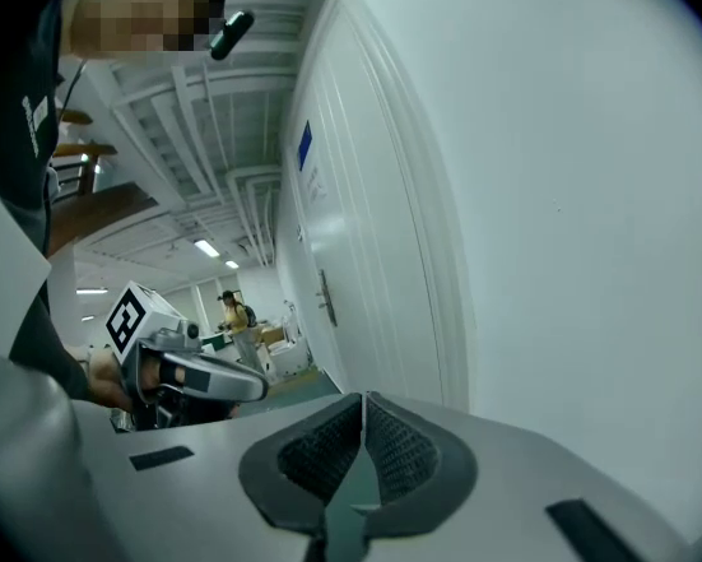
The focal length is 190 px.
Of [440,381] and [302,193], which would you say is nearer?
[440,381]

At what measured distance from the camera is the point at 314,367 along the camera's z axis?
117.60 inches

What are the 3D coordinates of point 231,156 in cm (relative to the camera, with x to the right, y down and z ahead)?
(-119.3, -125.1, 159.0)

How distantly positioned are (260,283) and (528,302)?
5341 millimetres

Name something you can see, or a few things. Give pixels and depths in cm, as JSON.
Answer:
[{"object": "white door", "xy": [348, 256], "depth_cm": 79.1}]

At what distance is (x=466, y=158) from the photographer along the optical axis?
0.261 metres

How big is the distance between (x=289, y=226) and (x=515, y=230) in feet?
6.482

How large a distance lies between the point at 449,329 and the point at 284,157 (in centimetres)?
189.8

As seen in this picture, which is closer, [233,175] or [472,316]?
[472,316]

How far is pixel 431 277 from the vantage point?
0.396 meters

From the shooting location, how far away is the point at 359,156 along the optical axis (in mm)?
546

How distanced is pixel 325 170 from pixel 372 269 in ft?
1.727

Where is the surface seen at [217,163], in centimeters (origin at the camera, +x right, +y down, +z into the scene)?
(-136.6, -120.8, 160.9)

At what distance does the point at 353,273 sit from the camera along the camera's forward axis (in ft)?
2.578

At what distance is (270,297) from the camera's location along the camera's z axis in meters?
4.878

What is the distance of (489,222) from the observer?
0.841 ft

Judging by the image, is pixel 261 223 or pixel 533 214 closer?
pixel 533 214

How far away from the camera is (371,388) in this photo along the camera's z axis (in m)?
0.912
